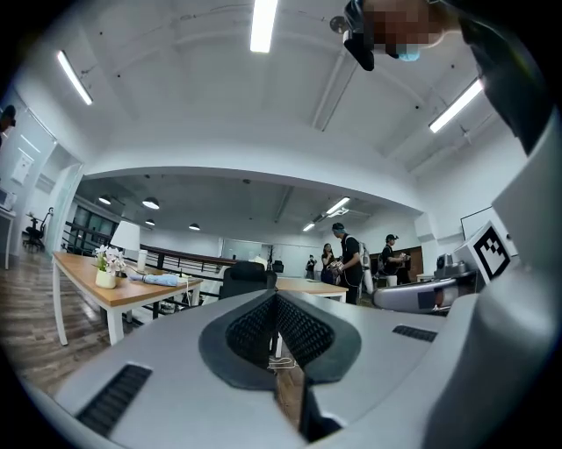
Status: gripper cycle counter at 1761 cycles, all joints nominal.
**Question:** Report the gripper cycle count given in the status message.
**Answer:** The gripper cycle counter is at 1761 cycles.

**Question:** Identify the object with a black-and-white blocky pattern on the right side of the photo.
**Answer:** It is a square fiducial marker, similar to a QR code.

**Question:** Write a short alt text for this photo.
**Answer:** Wide fisheye view past a gripper into a bright office-like room with wooden-topped tables and several people standing in the background.

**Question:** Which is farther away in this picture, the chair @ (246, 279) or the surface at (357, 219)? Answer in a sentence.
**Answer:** Of the chair @ (246, 279) and the surface at (357, 219), the more distant from the viewpoint is the surface at (357, 219).

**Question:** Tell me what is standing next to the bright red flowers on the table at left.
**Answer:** The flowers are white or pale pink, not bright red; a white lampshade-like object is near them.

